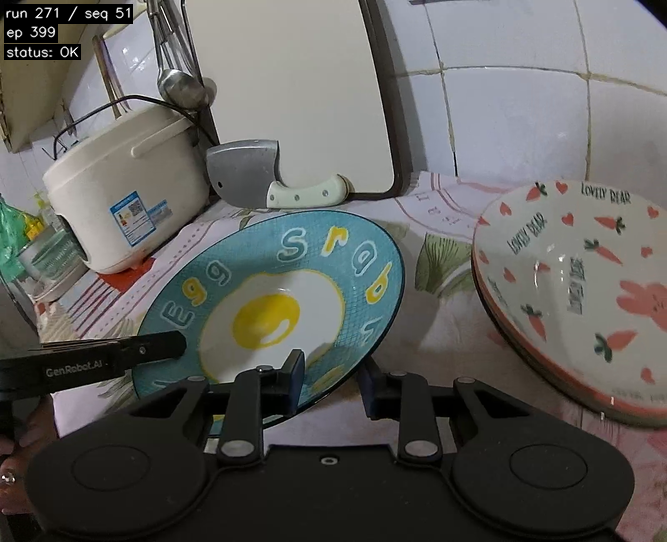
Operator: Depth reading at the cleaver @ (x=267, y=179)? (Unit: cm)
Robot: 37.6 centimeters, roughly.
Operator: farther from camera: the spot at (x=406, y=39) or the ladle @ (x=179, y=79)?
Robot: The ladle @ (x=179, y=79) is farther.
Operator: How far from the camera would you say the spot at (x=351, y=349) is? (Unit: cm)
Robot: I'd say 15.4 centimeters.
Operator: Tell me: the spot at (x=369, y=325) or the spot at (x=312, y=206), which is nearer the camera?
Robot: Closer: the spot at (x=369, y=325)
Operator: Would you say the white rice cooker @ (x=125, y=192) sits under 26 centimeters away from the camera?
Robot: No
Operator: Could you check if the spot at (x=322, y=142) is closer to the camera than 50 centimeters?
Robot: Yes
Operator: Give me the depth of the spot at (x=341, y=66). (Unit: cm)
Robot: Approximately 25.0 centimeters.
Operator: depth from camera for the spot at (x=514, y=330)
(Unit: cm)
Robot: 11.0 centimeters from the camera.
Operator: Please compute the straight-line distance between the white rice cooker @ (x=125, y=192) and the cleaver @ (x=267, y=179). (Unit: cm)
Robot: roughly 19.8 centimeters
